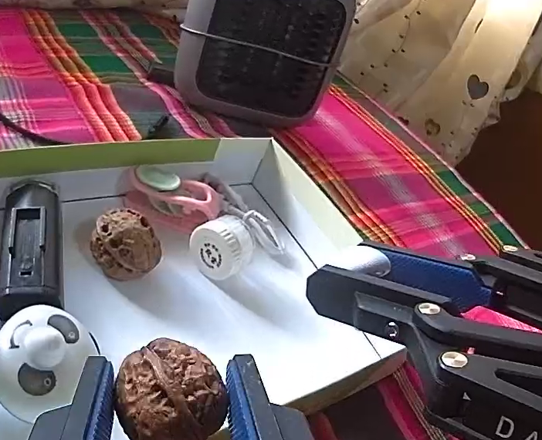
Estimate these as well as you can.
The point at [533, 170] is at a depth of 0.952 metres.
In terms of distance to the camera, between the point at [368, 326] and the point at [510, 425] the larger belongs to the point at [368, 326].
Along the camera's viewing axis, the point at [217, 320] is 0.208 metres out.
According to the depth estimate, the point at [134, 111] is 0.318 metres from the camera.
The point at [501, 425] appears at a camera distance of 0.096 metres.
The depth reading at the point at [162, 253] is 0.224 metres.
